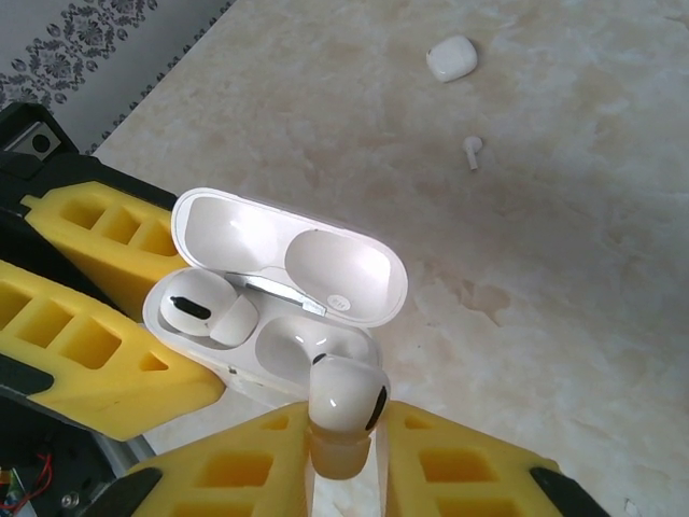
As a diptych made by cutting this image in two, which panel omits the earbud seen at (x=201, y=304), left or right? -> right
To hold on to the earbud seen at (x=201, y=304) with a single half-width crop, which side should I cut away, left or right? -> right
